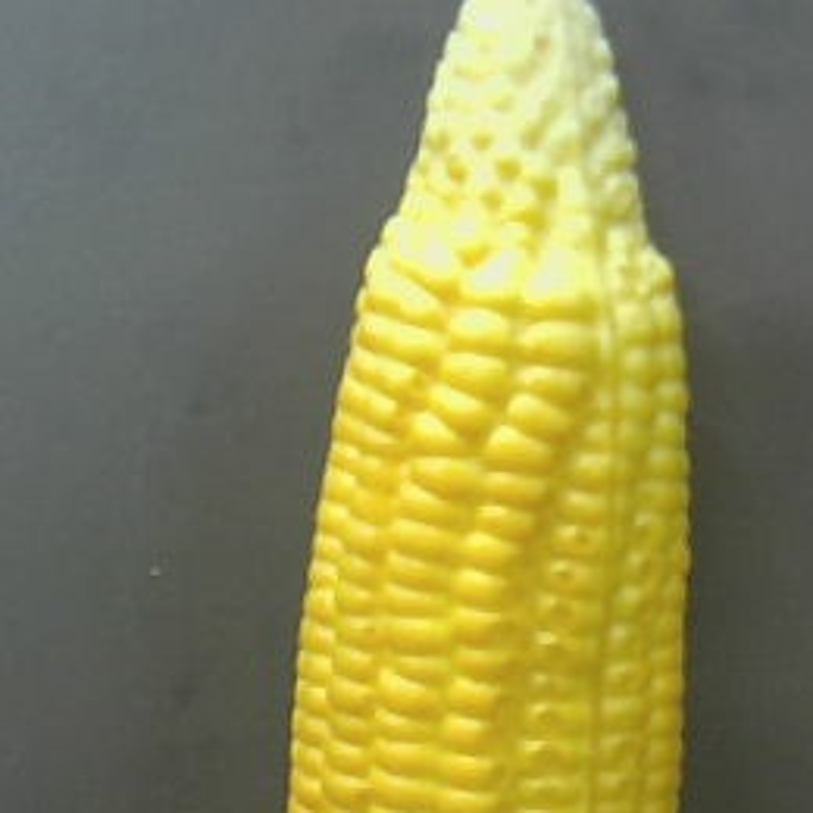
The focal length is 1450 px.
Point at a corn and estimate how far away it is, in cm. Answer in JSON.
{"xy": [492, 742], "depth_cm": 16.0}
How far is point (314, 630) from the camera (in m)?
0.172
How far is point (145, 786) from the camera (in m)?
0.217
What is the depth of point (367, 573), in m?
0.163
